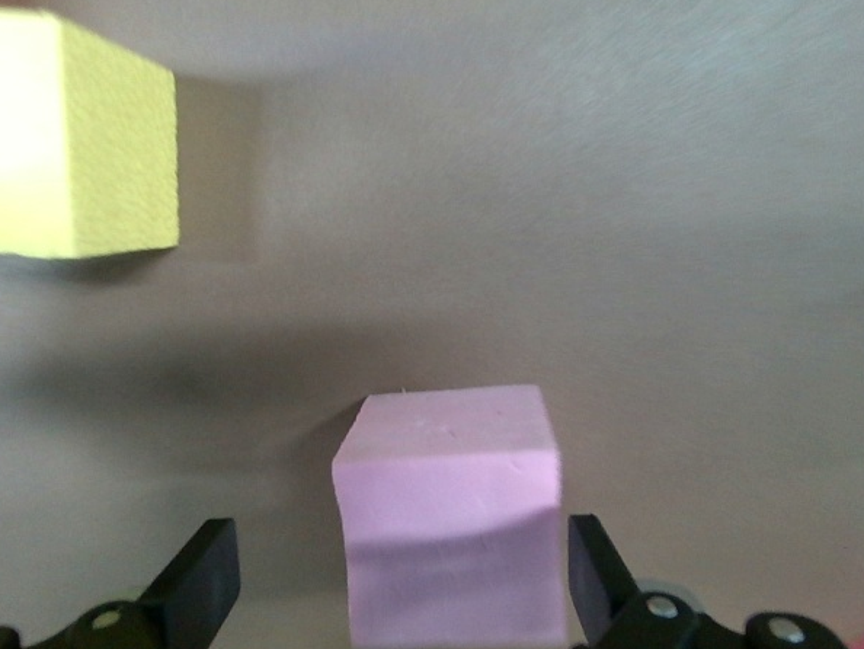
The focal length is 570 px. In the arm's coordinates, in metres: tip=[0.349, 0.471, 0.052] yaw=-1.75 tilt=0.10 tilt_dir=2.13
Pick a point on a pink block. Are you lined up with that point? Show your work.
Pink block: pixel (448, 475)
Where the gripper would land: (404, 522)
Gap right in the image ≈ 0.013 m
Gap up in the image ≈ 0.017 m
Image right, in the arm's axes = (cos(yaw), sin(yaw)) = (cos(-1.75), sin(-1.75)) = (-0.178, -0.984)
Image up, in the arm's axes = (-sin(yaw), cos(yaw)) = (0.984, -0.178)
Move = gap right * image right + gap up * image up = 0.013 * (-0.178, -0.984) + 0.017 * (0.984, -0.178) = (0.014, -0.016) m
Target = tip + move = (0.349, 0.471) + (0.014, -0.016) = (0.363, 0.455) m
Distance to move = sqrt(0.014^2 + (-0.016)^2) = 0.021 m
Lined up (within 0.02 m)? 0.021 >= 0.02, so no
